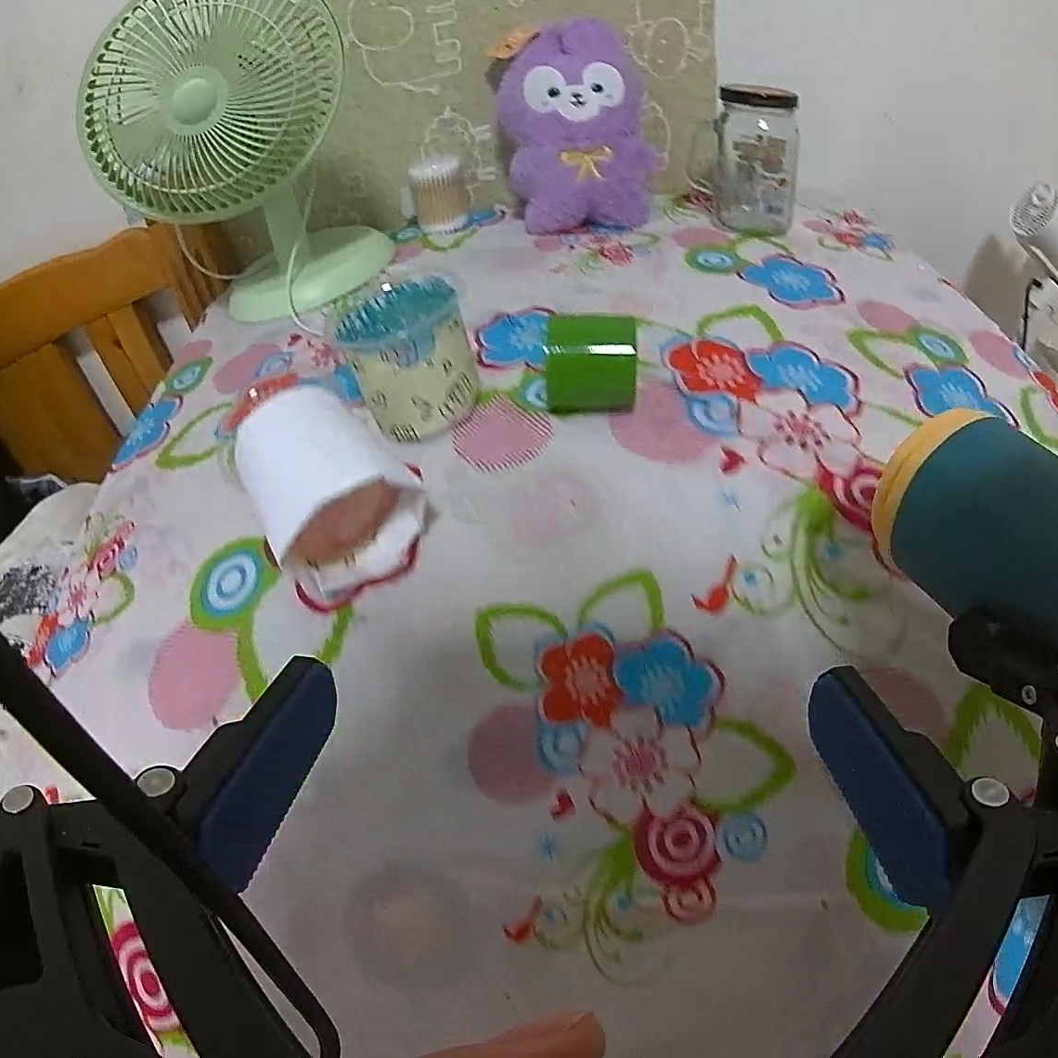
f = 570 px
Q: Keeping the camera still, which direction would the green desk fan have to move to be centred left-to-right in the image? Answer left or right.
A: Right
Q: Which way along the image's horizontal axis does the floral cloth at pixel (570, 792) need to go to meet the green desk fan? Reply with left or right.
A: Left
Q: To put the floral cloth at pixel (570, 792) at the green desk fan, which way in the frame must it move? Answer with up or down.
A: Up
